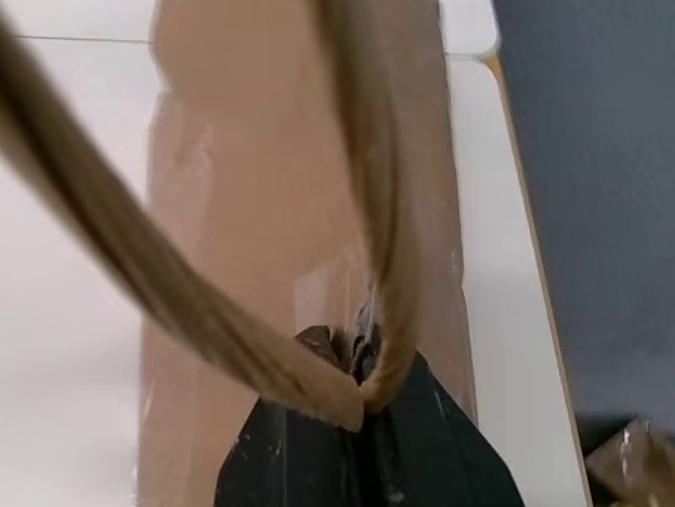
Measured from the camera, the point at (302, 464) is 0.063 metres away.
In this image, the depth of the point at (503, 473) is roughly 0.067 metres.
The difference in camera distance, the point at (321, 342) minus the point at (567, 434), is -0.161 metres.
